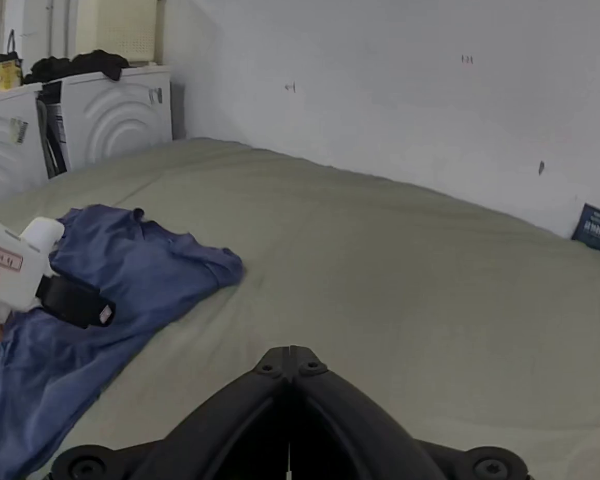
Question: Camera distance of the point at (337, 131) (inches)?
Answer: Roughly 41.6 inches

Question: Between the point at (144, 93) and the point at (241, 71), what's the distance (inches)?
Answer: Roughly 17.3 inches

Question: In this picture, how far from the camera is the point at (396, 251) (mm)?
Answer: Roughly 556 millimeters

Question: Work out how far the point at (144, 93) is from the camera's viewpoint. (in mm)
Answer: Roughly 1059 millimeters

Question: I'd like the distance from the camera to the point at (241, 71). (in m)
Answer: Roughly 1.120 meters

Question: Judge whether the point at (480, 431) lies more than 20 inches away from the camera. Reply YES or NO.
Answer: NO

